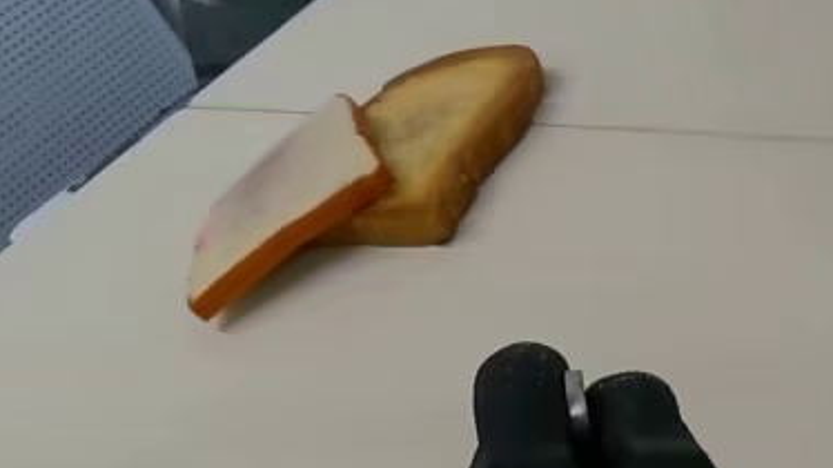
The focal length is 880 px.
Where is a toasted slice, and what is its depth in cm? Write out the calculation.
Position in the image: (324, 172)
Opposite edges: (189, 270), (366, 139)
Span in the image = √((366 − 189)² + (270 − 139)²) = 220 px
True span ≈ 10.4 cm
Distance from the camera = focal length × true span ÷ span in the image = 880 × 10.4 ÷ 220 = 41.6 cm
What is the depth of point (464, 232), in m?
0.368
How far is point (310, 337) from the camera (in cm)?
36.1
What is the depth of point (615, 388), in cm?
9.5
